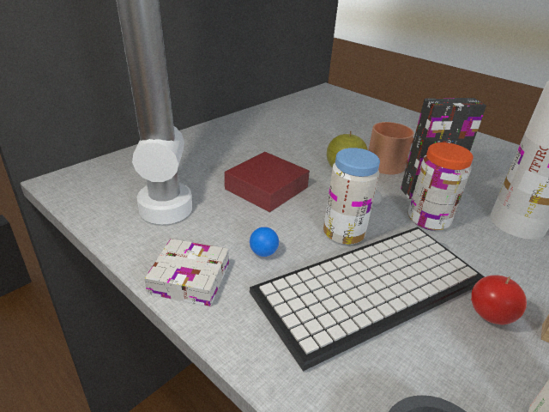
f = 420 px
I'm checking: the box at (266, 180) further than 50 cm from the camera?
1) Yes
2) No
1
What is the distance between the camera and the keyboard at (361, 293)?
1) 24.6 cm
2) 53.1 cm
2
how far away is the ball at (263, 241) from the camera in this shot
1) 133.2 cm
2) 57.9 cm
3) 87.8 cm
2
Is the spot at pixel (347, 203) less than 100 cm from the camera?
1) Yes
2) No
1
Could you work out the distance between the box at (266, 180) and the keyboard at (361, 293)?
1) 26.8 cm
2) 12.4 cm
1
Report the depth value at the jar at (440, 185).
1) 63.0 cm
2) 112.2 cm
3) 35.4 cm
4) 19.9 cm
1
